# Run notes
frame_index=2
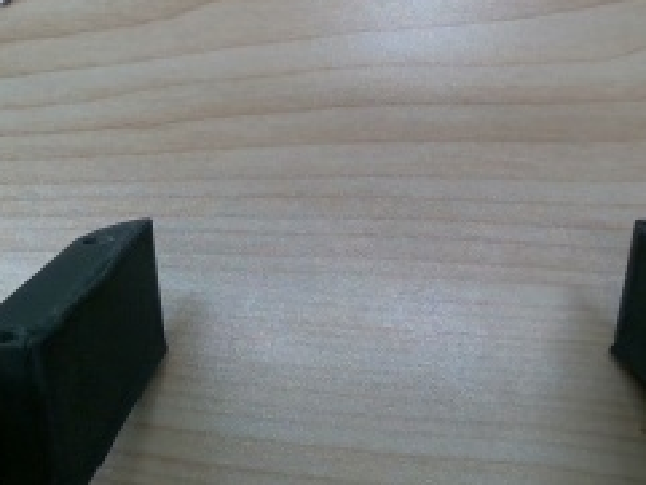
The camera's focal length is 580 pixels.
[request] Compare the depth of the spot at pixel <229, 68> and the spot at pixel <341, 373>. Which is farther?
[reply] spot at pixel <229, 68>
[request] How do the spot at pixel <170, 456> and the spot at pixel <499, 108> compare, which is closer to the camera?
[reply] spot at pixel <170, 456>
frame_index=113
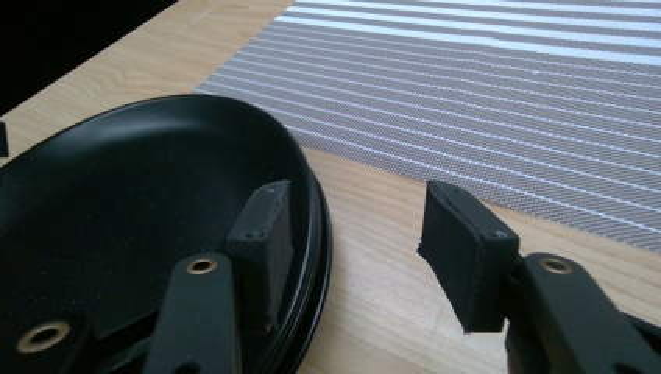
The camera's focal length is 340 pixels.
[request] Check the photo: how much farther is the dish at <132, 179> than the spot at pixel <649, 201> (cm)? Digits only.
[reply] 4.0
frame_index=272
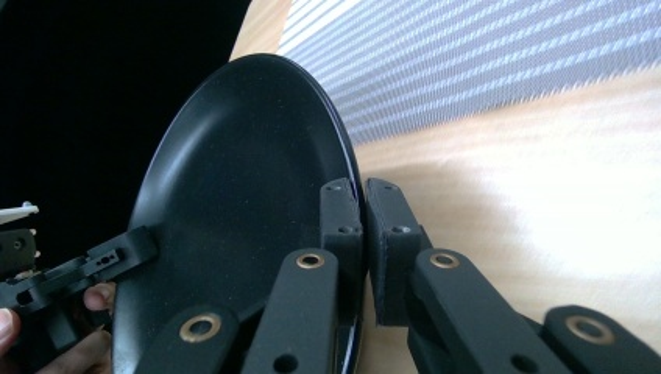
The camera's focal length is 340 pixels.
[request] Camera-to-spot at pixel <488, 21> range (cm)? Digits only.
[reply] 18.3
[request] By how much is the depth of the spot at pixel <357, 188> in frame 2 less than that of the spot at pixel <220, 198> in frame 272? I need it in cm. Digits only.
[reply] 8.6
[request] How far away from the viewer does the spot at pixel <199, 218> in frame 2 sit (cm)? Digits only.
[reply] 11.4
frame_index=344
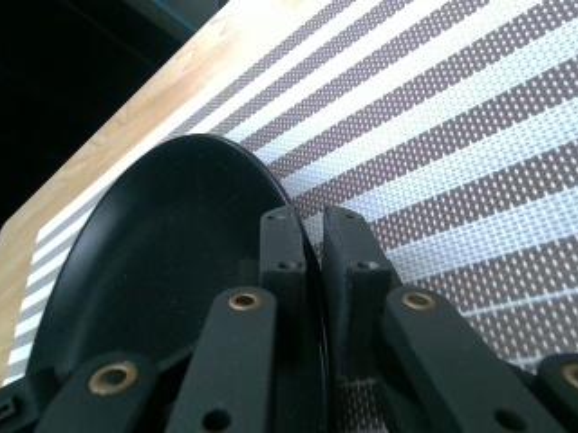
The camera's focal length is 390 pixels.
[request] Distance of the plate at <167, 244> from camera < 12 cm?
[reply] no
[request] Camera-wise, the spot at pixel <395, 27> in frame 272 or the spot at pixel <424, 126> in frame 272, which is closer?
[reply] spot at pixel <424, 126> in frame 272
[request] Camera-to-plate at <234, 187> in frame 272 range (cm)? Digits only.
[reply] 19.4
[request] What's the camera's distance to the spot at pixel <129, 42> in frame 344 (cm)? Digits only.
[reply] 107.6
